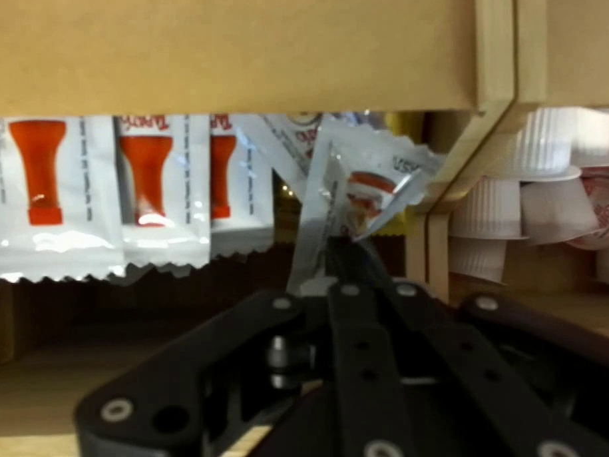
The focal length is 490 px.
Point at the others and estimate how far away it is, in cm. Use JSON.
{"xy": [41, 197], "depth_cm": 13.0}
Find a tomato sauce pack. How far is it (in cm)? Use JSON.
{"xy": [353, 190], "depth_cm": 14.4}
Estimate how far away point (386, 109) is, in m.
0.13
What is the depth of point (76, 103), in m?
0.12
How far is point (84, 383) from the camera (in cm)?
16.0
